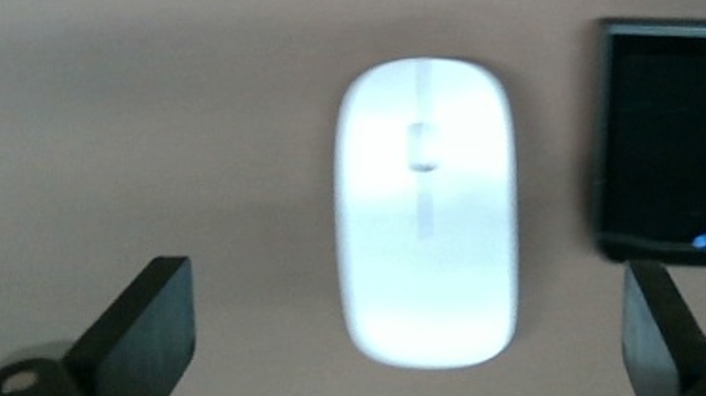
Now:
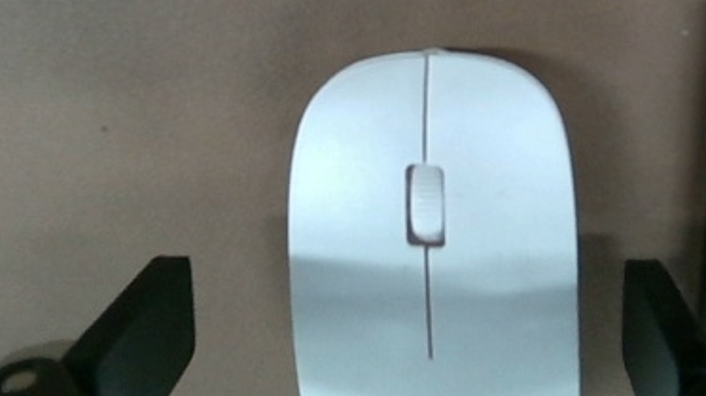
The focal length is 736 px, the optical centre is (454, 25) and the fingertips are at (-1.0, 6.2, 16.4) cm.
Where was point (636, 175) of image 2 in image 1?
[548, 130]
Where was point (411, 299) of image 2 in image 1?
[412, 203]
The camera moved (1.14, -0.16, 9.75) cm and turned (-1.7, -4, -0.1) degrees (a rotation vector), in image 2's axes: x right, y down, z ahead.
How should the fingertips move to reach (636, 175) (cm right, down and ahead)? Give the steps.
Same point in image 1: (548, 130)
Lens distortion: small
Corrected for the turn = (548, 130) rotated by (1.7, 4, 0.1) degrees = (600, 109)
Parallax in y = 109 − 175 = -66 px
Pixels from centre = 109 − 25 = 84 px
Depth = (focal length × move down − pixels from centre × move ahead) / parallax = (736 × (-0.16) − 84 × 9.75) / (-66) = (-117.76 − 819) / (-66) = -936.76 / (-66) = 14.2 cm
Right of the camera = (x − centre x) × depth / focal length = (636 − 454) × 14.2 / 736 = 3.5 cm
Down from the camera = (y − centre y) × depth / focal length = (175 − 25) × 14.2 / 736 = 2.9 cm
Offset = (right, down, depth) − fingertips = (3.5, 2.9, 14.2) − (-1.0, 6.2, 16.4) = (4.5, -3.3, -2.2) cm
Is that point where the fingertips would close? no
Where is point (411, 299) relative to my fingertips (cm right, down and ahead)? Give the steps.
Same point in image 1: (412, 203)
Lens distortion: small
Corrected for the turn = (412, 203) rotated by (1.7, 4, 0.1) degrees = (463, 180)
Parallax in y = 180 − 299 = -119 px
Pixels from centre = 180 − 25 = 155 px
Depth = (focal length × move down − pixels from centre × move ahead) / parallax = (736 × (-0.16) − 155 × 9.75) / (-119) = (-117.76 − 1511.25) / (-119) = -1629.01 / (-119) = 13.7 cm
Right of the camera = (x − centre x) × depth / focal length = (411 − 454) × 13.7 / 736 = -0.8 cm
Down from the camera = (y − centre y) × depth / focal length = (299 − 25) × 13.7 / 736 = 5.1 cm
Offset = (right, down, depth) − fingertips = (-0.8, 5.1, 13.7) − (-1.0, 6.2, 16.4) = (0.2, -1.1, -2.7) cm
Is that point where the fingertips would close? maybe
